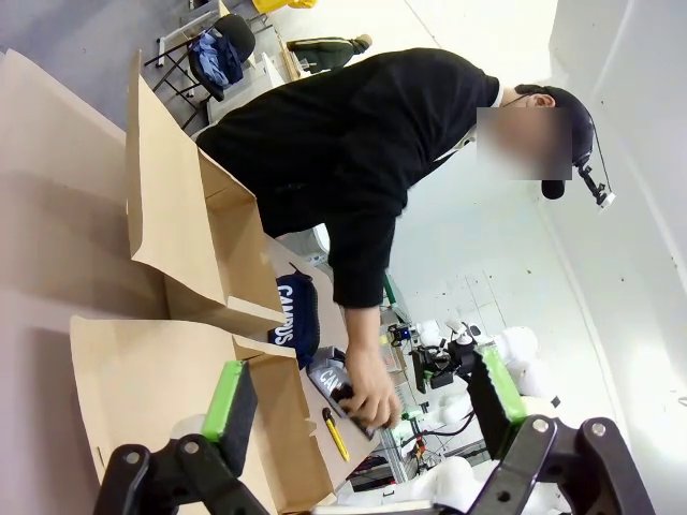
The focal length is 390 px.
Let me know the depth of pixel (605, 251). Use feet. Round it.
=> 9
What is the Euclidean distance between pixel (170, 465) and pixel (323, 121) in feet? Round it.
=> 2
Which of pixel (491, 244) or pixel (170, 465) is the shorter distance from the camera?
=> pixel (170, 465)
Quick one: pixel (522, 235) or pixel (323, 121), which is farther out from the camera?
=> pixel (522, 235)
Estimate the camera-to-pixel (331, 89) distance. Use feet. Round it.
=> 2
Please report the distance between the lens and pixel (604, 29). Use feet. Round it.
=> 6
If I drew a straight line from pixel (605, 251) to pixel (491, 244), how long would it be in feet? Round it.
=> 4
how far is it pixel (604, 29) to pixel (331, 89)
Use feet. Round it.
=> 8
